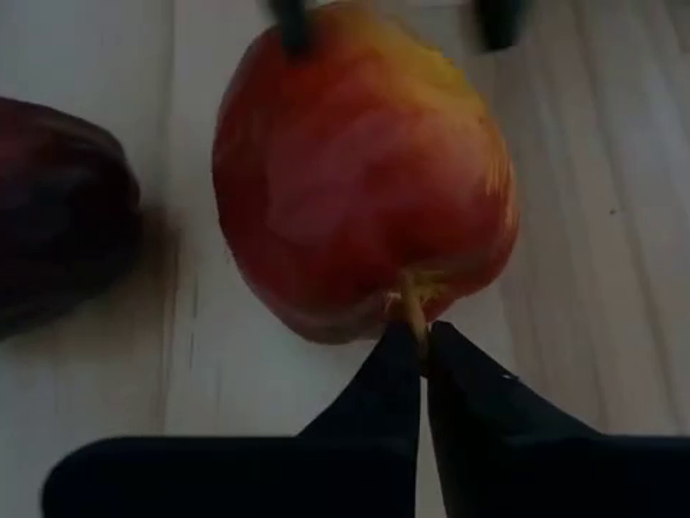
**Between the spot at pixel [189, 153] and the spot at pixel [78, 366], how far is it, in m? No need to be exact. Answer in a sentence.**
Taking depth into account, the spot at pixel [78, 366] and the spot at pixel [189, 153] are 0.08 m apart.

**Between the spot at pixel [423, 492] and the spot at pixel [250, 253], how far is it, in m? No need to be exact. Answer in a sentence.**
Taking depth into account, the spot at pixel [250, 253] and the spot at pixel [423, 492] are 0.09 m apart.

**Between the spot at pixel [181, 148] and the spot at pixel [128, 42], how far is it, in m? No need to be exact. Answer in a sentence.**
Taking depth into account, the spot at pixel [128, 42] and the spot at pixel [181, 148] are 0.05 m apart.

**depth from camera for the spot at pixel [181, 148]
[m] No need to be exact. Answer in a sentence.**
The estimated depth of the spot at pixel [181, 148] from the camera is 0.18 m.

**Is it the spot at pixel [78, 366] or the spot at pixel [128, 42] that's farther from the camera? Answer in a sentence.**
Of the spot at pixel [78, 366] and the spot at pixel [128, 42], the camera is farther from the spot at pixel [128, 42].

**Estimate the camera's range to the spot at pixel [423, 492]. [m] No need to be exact. Answer in a sentence.**
The depth of the spot at pixel [423, 492] is 0.14 m.

**What's the camera depth reading for the spot at pixel [404, 272], in m? No need to be exact. Answer in a sentence.**
From where the picture was taken, the spot at pixel [404, 272] is about 0.10 m away.

